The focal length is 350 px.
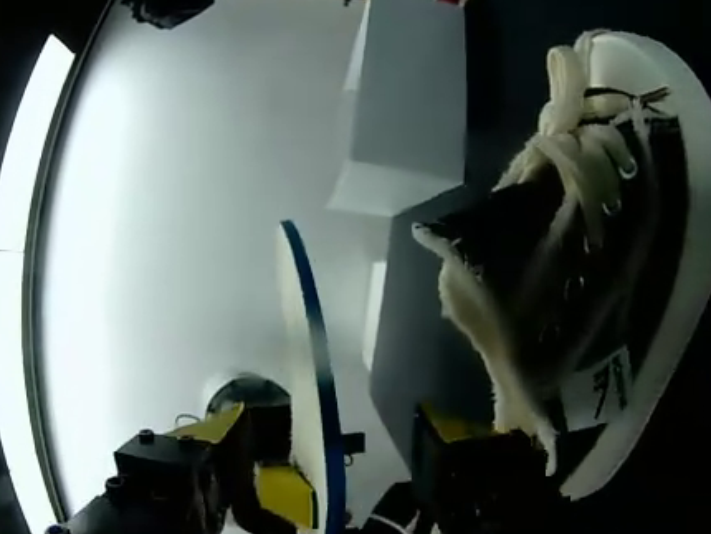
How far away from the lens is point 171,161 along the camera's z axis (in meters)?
1.43

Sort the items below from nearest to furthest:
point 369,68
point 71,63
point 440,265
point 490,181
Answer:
point 490,181
point 369,68
point 440,265
point 71,63

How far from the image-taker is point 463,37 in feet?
1.31

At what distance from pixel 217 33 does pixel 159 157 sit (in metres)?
0.77

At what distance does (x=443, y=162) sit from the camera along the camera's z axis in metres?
0.40

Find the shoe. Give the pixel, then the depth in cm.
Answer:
[614, 225], 10.3 cm

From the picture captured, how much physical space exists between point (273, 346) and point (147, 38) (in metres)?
1.84

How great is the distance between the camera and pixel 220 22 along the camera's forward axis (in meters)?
1.47

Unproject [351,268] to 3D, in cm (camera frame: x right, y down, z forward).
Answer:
(-1.9, 0.7, 159.3)

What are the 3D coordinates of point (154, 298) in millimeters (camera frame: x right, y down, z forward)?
(-915, 134, 1407)

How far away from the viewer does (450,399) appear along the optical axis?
357 mm

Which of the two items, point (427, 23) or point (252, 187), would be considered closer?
point (427, 23)

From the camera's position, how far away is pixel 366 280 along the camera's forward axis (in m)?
1.61

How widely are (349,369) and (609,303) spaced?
1567 millimetres

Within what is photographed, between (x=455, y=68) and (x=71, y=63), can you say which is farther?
(x=71, y=63)

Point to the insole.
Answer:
(308, 324)

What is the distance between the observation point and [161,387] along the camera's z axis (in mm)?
1400

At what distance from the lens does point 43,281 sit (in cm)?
127.3

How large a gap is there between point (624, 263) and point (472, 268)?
6.3 cm
